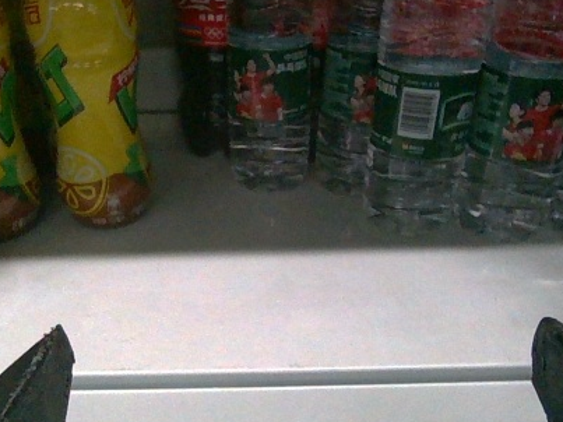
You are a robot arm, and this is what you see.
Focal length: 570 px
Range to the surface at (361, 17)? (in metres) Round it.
0.39 m
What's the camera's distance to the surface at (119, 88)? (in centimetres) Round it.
35 cm
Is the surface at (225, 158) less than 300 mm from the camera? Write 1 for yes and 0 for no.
0
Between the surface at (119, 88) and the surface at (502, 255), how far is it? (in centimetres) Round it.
27 cm
